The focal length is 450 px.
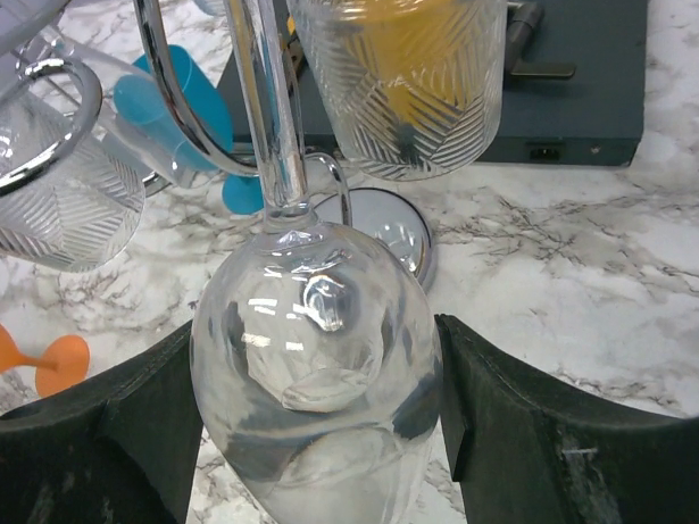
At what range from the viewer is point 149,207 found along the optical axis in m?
0.552

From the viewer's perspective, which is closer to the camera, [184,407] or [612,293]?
[184,407]

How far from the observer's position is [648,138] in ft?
1.293

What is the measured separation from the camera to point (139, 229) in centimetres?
54.2

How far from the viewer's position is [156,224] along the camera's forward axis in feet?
1.765

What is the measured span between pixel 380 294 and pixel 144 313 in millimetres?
459

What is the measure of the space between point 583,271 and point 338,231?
1.084 ft

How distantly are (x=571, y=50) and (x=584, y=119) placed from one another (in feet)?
0.252

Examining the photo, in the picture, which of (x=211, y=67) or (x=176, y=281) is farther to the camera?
(x=211, y=67)

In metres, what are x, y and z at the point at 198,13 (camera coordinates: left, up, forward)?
(0.233, 0.384, 0.683)

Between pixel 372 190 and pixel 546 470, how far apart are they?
0.397m

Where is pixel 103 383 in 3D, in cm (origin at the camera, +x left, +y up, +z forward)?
(5.0, -2.5, 8.9)

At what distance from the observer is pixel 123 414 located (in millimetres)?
81

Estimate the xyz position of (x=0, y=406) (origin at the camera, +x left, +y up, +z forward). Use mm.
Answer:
(403, -166, 506)

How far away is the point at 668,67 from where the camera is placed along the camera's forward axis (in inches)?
16.30

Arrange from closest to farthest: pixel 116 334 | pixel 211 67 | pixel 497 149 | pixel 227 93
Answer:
pixel 497 149, pixel 116 334, pixel 227 93, pixel 211 67

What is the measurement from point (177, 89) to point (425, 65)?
11.4cm

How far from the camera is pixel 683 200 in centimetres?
36.5

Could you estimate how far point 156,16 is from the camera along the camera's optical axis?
17.4 cm

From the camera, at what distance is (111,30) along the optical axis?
74.1cm

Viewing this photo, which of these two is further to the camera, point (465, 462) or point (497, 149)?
point (497, 149)

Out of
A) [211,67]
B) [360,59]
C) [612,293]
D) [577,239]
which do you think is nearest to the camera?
[360,59]

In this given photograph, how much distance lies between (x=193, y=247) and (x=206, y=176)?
0.094 meters
